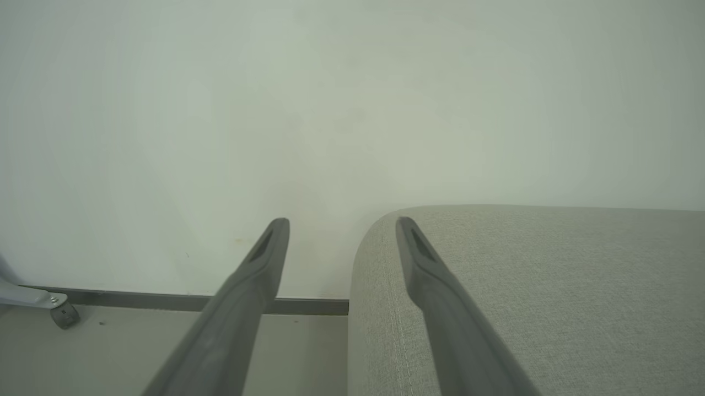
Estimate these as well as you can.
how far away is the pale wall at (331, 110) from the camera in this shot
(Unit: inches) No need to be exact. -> about 17 inches
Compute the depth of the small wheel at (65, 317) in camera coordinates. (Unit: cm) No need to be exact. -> about 55 centimetres
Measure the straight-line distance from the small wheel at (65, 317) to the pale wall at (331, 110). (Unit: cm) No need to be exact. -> about 74 centimetres
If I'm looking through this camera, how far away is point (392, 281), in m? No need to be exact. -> about 0.29 metres
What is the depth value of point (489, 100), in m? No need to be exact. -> about 0.42 metres
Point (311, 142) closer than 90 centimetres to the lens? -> yes
